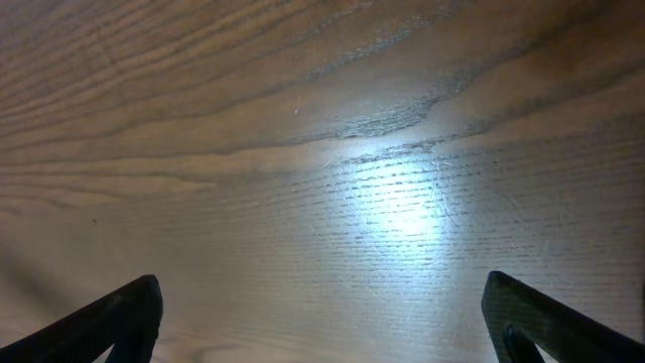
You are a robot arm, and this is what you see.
Guess how far the point at 563,113 is from the lens. Answer: 0.129 metres
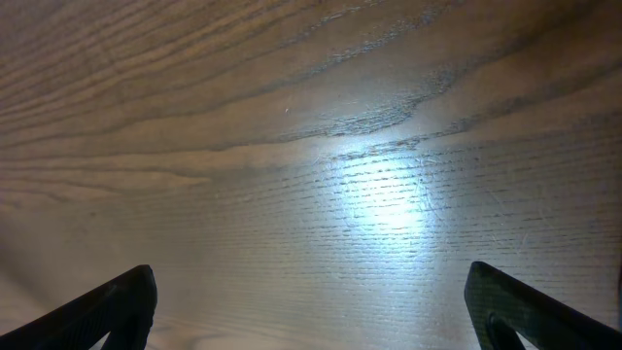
Guess how far the point at 425,221 is from the lens. Answer: 0.177 metres
